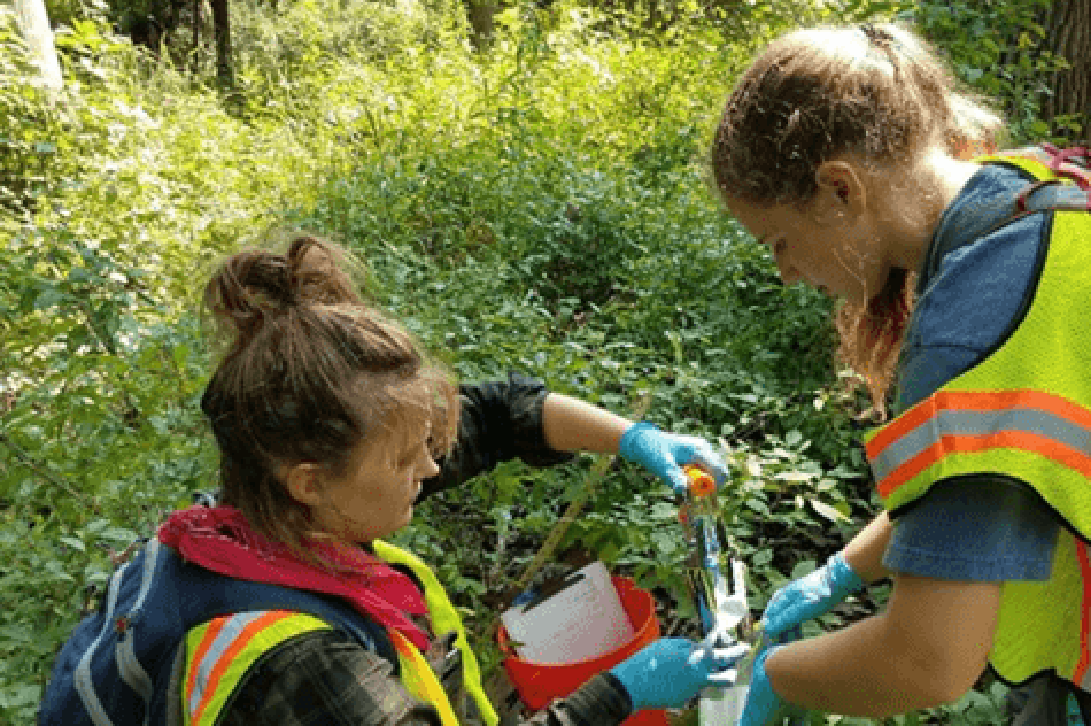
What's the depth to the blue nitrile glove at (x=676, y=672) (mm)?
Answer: 1689mm.
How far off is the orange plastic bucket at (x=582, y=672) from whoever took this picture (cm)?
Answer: 198.5cm.
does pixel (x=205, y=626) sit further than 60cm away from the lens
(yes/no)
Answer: Yes.
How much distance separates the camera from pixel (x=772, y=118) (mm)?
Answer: 1383mm.
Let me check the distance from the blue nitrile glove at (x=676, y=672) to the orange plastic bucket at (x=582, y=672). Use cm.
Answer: 33.1cm.
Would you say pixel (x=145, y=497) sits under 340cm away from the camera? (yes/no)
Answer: Yes.
